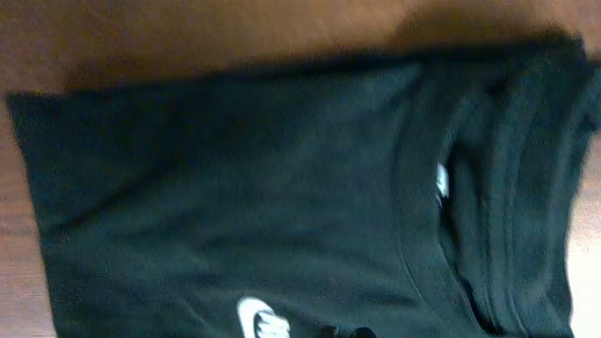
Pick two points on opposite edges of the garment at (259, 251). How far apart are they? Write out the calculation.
Actual size ≈ 28.5 cm
Endpoints: (47, 271), (568, 223)
Size in pixels = √((568 − 47)² + (271 − 223)²) = 523 px
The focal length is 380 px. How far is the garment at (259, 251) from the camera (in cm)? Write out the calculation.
Distance from the camera = focal length × actual size ÷ size in pixels = 380 × 28.5 ÷ 523 = 20.7 cm
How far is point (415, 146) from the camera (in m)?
0.174
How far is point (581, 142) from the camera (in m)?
0.162
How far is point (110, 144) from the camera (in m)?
0.203
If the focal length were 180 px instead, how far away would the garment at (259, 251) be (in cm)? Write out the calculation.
Distance from the camera = focal length × actual size ÷ size in pixels = 180 × 28.5 ÷ 523 = 9.8 cm
